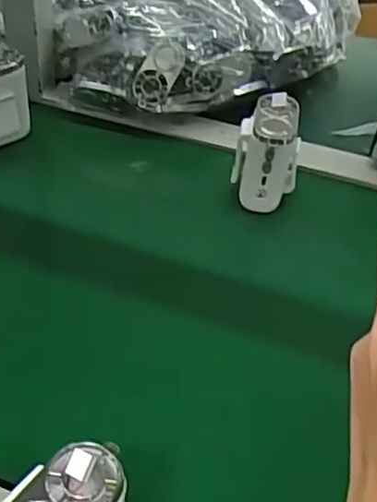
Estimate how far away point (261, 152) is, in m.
0.549
